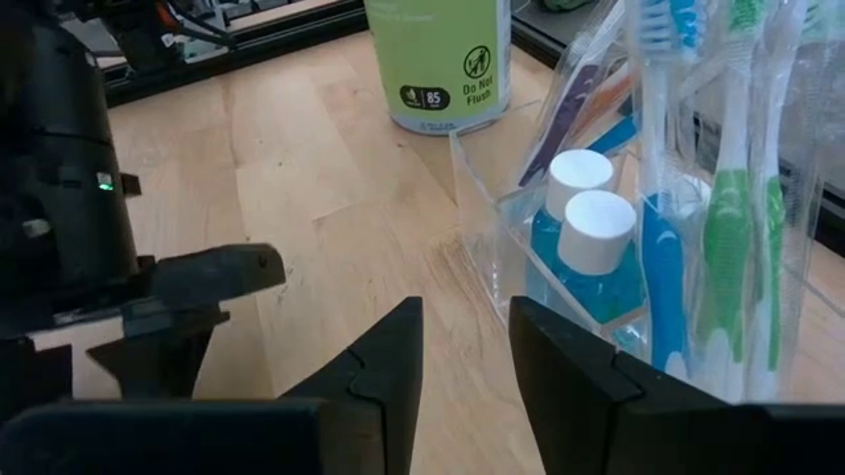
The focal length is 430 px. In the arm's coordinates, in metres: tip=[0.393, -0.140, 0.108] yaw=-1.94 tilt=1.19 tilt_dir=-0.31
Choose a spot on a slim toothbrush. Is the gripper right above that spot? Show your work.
Slim toothbrush: pixel (726, 239)
Where the gripper would land: (487, 464)
Gap right in the image ≈ 0.077 m
Gap up in the image ≈ 0.022 m
Image right, in the arm's axes = (cos(yaw), sin(yaw)) = (cos(-1.94), sin(-1.94)) = (-0.361, -0.933)
Image up, in the arm's axes = (-sin(yaw), cos(yaw)) = (0.933, -0.361)
Move = gap right * image right + gap up * image up = 0.077 * (-0.361, -0.933) + 0.022 * (0.933, -0.361) = (-0.007, -0.080) m
Target = tip + move = (0.393, -0.140) + (-0.007, -0.080) = (0.386, -0.220) m
Length of the move = sqrt((-0.007)^2 + (-0.080)^2) = 0.080 m
Lined up (within 0.02 m)? 0.080 >= 0.02, so no
